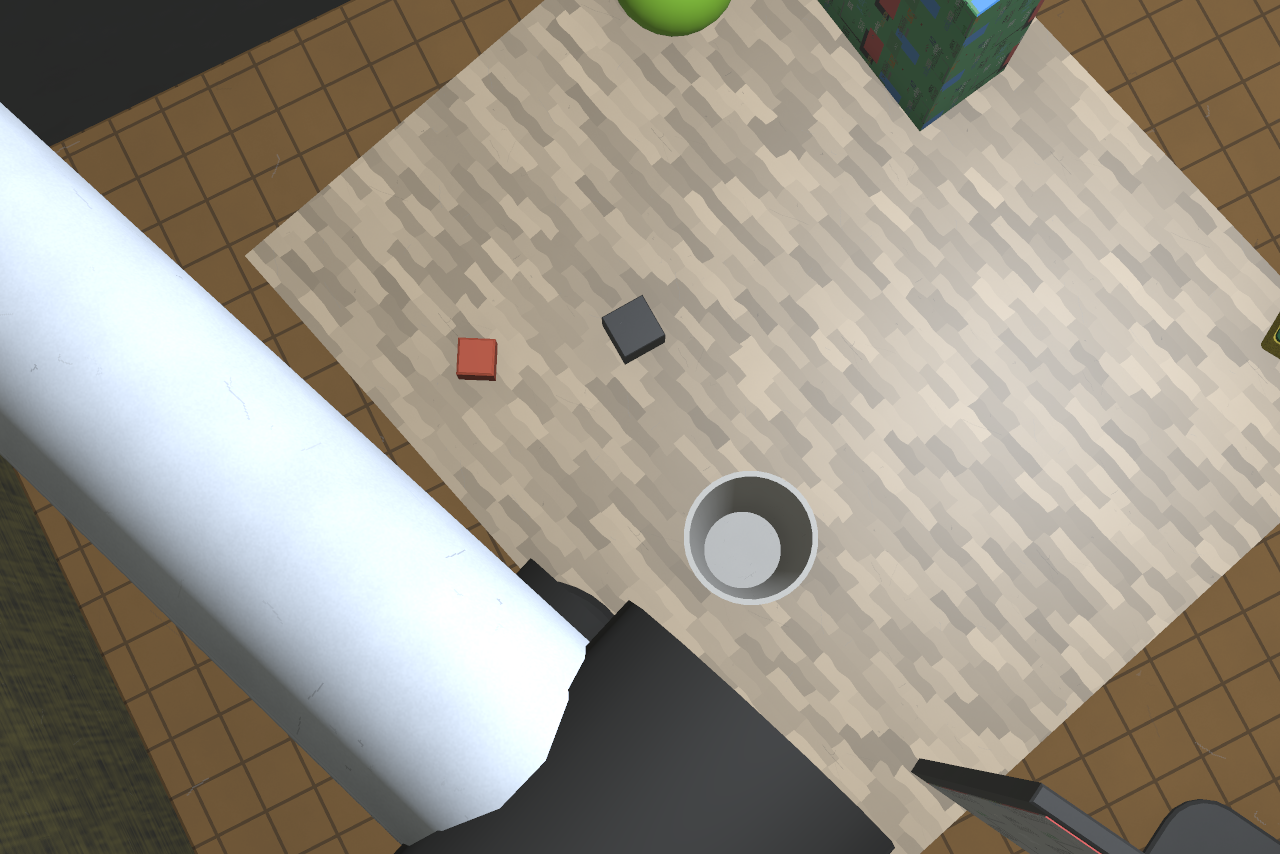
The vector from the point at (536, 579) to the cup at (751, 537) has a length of 0.17 meters.
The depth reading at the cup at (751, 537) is 1.17 meters.
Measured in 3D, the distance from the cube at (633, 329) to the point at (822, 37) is 0.21 meters.
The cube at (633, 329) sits 1.16 meters from the camera.
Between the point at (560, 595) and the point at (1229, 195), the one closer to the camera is the point at (560, 595).
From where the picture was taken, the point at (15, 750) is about 1.23 meters away.
